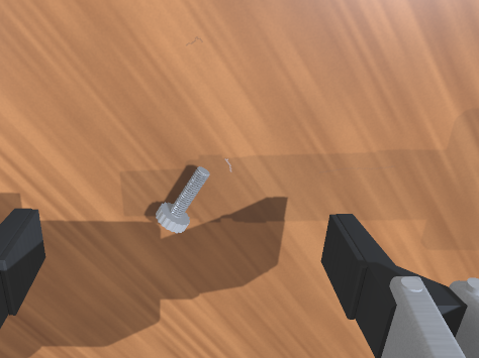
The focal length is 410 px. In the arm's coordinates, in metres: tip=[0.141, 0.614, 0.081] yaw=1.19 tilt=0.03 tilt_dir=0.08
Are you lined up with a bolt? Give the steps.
Bolt: pixel (176, 212)
Where the gripper would land: (184, 206)
Gap right in the picture ≈ -0.002 m
Gap up in the picture ≈ -0.002 m
Picture right, in the arm's axes = (cos(yaw), sin(yaw)) = (cos(1.19), sin(1.19)) = (0.372, 0.928)
Picture up, in the arm's axes = (-sin(yaw), cos(yaw)) = (-0.928, 0.372)
Move = gap right · picture right + gap up · picture up = -0.002 · (0.372, 0.928) + (-0.002) · (-0.928, 0.372) = (0.001, -0.003) m
New position = tip + move = (0.141, 0.614) + (0.001, -0.003) = (0.142, 0.611) m
Distance to move = √(0.001² + (-0.003)²) = 0.003 m
Lined up (within 0.02 m)? 0.003 < 0.02, so yes
